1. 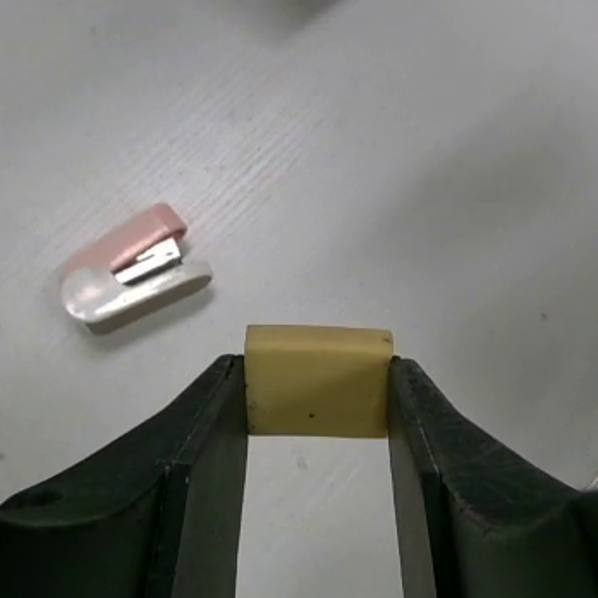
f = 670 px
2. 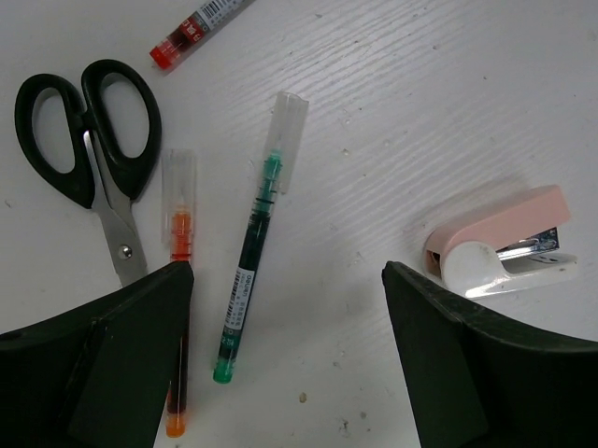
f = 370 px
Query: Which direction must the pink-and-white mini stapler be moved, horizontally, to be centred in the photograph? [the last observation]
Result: left
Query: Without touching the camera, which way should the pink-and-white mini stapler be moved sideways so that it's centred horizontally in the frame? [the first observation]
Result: right
